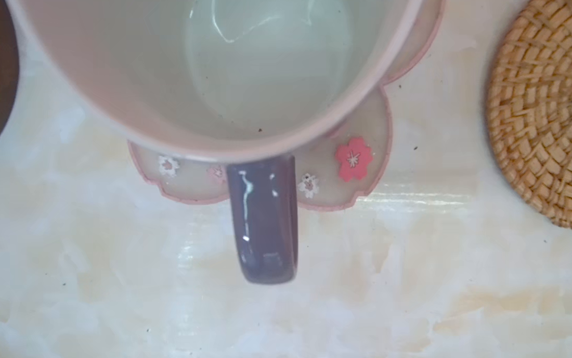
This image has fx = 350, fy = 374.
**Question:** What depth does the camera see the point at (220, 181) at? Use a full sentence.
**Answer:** The point at (220, 181) lies at roughly 16.5 cm from the camera.

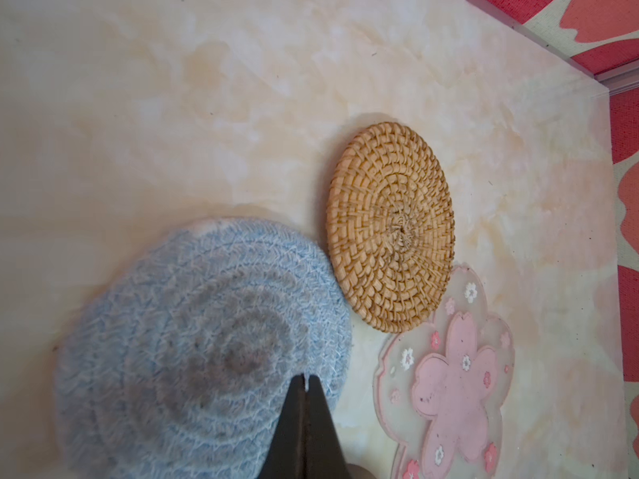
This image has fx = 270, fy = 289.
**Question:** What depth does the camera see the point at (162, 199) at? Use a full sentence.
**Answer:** The point at (162, 199) lies at roughly 9.2 cm from the camera.

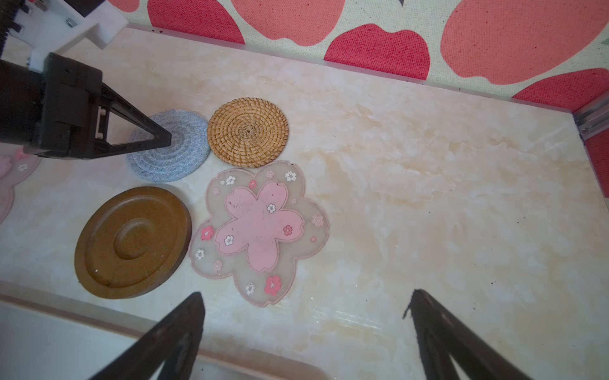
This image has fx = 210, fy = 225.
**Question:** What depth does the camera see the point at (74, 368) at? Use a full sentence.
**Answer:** The point at (74, 368) lies at roughly 18.6 cm from the camera.

